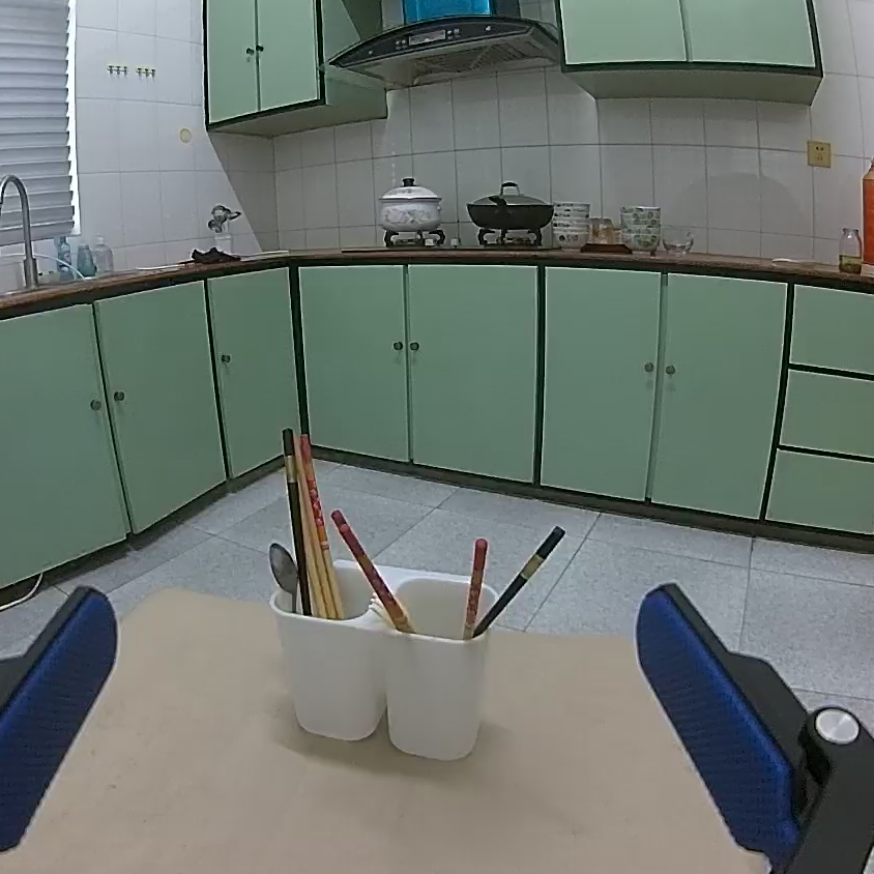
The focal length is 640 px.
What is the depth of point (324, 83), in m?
2.107
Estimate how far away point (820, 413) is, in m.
1.428
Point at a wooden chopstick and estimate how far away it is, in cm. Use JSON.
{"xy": [401, 619], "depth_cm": 38.4}
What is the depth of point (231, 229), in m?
2.670
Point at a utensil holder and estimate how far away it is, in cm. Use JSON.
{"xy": [435, 676], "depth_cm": 39.0}
